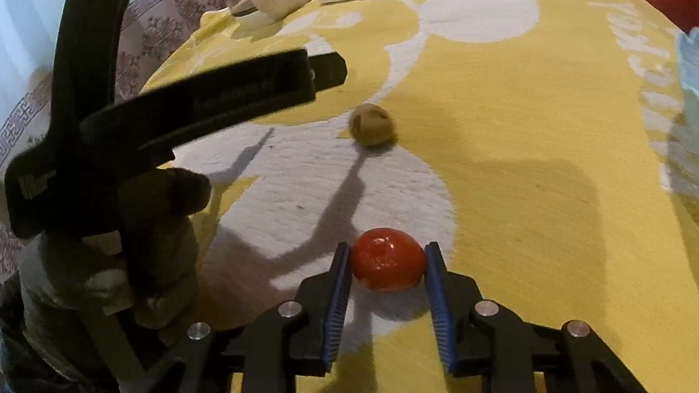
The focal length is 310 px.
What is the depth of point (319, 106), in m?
0.24
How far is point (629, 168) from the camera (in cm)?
13.7
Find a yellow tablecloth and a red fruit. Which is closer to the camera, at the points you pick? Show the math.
Yellow tablecloth: pixel (537, 159), depth ~ 15.9 cm
Red fruit: pixel (385, 266), depth ~ 10.9 cm
Depths: 10.9 < 15.9
Answer: red fruit
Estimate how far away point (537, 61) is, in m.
0.21
